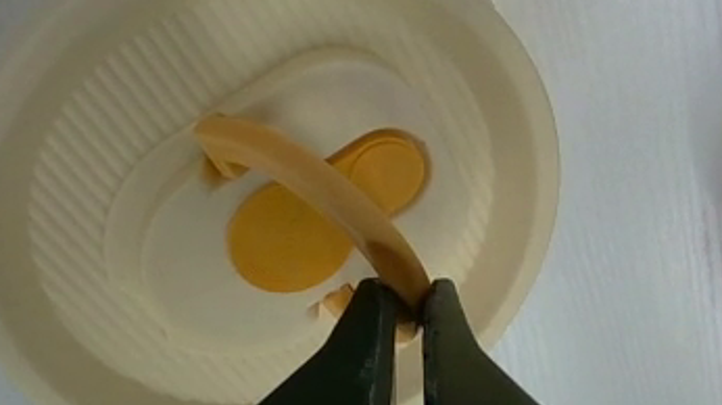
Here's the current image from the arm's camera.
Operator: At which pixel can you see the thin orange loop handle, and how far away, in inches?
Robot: column 318, row 176, 6 inches
